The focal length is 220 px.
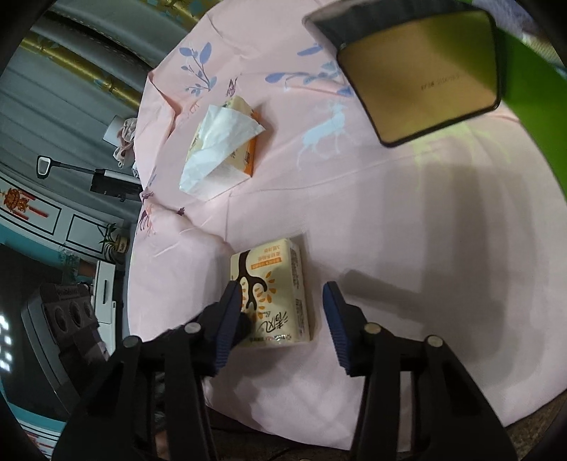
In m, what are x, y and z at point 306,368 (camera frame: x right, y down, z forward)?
(0.015, 0.092, 0.128)

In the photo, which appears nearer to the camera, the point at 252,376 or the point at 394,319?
the point at 394,319

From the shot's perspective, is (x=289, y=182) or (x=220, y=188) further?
(x=220, y=188)

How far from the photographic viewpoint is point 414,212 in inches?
4.78

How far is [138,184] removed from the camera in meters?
1.18

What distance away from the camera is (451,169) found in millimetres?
110

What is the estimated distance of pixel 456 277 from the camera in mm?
94

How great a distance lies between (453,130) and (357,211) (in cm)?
10.3

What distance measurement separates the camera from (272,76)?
0.862ft

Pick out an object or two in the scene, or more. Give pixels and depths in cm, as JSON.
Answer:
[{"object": "opened tissue pack", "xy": [223, 145], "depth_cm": 20.1}, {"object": "dark box", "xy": [422, 74], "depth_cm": 8.4}]

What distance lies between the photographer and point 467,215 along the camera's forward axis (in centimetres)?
9.8

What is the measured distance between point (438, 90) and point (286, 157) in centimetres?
15.5

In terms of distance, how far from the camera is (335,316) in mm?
93

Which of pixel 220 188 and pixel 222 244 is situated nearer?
pixel 222 244

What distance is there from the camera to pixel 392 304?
0.11 m

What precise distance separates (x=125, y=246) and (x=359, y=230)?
2.35 meters

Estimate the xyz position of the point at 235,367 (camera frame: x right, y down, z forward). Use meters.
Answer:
(-0.044, 0.117, 0.163)

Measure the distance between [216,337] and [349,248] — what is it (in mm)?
102
